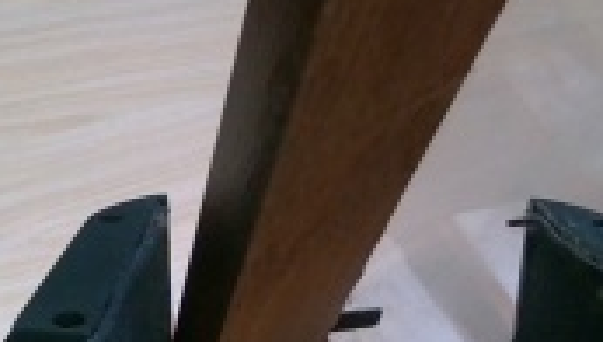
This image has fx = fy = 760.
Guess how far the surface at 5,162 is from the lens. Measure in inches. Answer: 12.1 inches
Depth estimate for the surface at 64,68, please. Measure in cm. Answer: 35.8 centimetres
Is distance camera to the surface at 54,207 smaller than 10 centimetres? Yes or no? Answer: no
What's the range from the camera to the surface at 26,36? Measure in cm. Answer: 37.0 centimetres
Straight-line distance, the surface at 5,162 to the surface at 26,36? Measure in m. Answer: 0.090 metres
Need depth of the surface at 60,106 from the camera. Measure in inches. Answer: 13.3 inches
